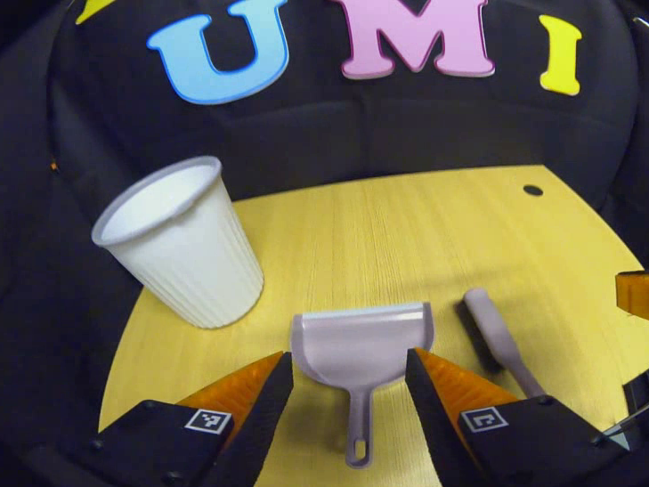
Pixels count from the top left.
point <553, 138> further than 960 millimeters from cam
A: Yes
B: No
B: No
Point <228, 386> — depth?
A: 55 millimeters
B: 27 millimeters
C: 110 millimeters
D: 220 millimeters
C: 110 millimeters
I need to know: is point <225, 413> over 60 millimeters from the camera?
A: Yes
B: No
A: Yes
